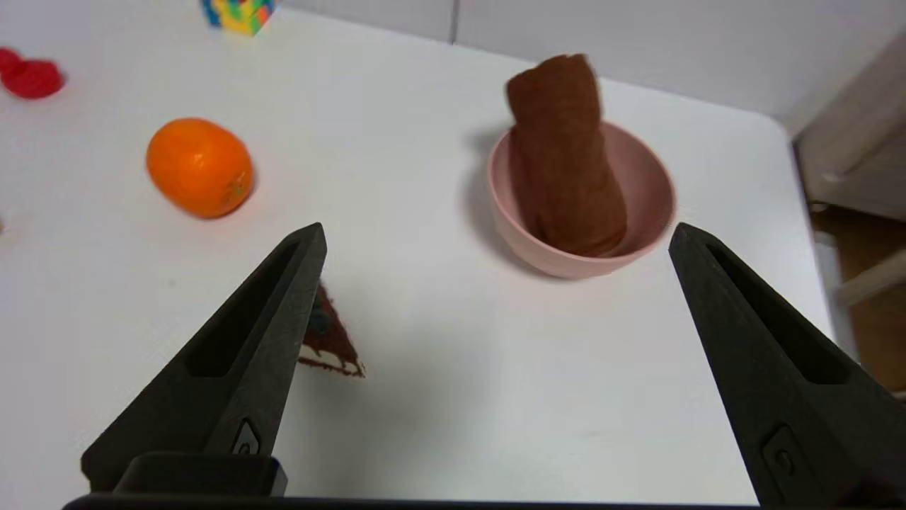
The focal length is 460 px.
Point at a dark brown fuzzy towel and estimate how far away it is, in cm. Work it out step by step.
Location: (570, 200)
Edges: (522, 168), (603, 150)
Apparent span = √((603 − 522)² + (168 − 150)²) = 83 px
Actual span ≈ 6.2 cm
Depth = focal length × actual span ÷ apparent span = 460 × 6.2 ÷ 83 = 34.4 cm
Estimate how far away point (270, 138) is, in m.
0.448
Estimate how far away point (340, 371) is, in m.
0.330
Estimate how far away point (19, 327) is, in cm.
33.0
